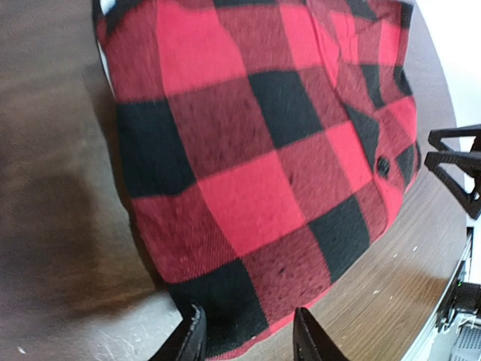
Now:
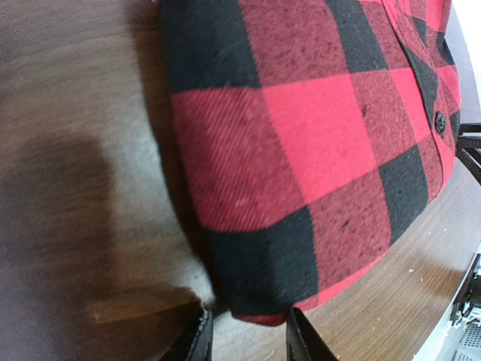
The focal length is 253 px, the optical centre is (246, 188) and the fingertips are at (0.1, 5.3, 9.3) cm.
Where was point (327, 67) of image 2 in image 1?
[252, 150]
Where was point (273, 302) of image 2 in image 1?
[230, 338]
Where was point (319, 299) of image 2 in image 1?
[271, 330]
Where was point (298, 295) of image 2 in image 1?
[251, 329]
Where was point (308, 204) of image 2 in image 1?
[240, 257]
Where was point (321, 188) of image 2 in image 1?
[250, 245]
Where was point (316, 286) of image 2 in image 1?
[264, 320]
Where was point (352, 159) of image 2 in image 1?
[279, 221]
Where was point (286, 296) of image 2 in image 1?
[240, 330]
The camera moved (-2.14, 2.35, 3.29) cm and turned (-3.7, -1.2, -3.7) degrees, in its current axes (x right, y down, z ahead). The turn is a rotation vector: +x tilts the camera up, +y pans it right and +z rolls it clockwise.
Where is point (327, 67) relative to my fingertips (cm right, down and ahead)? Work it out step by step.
Match in image 1: (252, 150)
Lens distortion: too large to triangulate
Depth by eye ≈ 8.1 cm
Right of the camera ≈ 2.9 cm
Down from the camera ≈ -4.3 cm
From the fingertips = (right, down, depth) - fingertips = (2.9, -4.3, 8.1) - (0.1, 5.3, 9.3) = (2.8, -9.6, -1.2) cm
Is that point where the fingertips would close? no
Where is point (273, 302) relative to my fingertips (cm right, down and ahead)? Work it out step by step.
Match in image 1: (230, 338)
Lens distortion: too large to triangulate
Depth by eye ≈ 8.2 cm
Right of the camera ≈ 0.9 cm
Down from the camera ≈ 4.0 cm
From the fingertips = (right, down, depth) - fingertips = (0.9, 4.0, 8.2) - (0.1, 5.3, 9.3) = (0.8, -1.3, -1.1) cm
Is that point where the fingertips would close? maybe
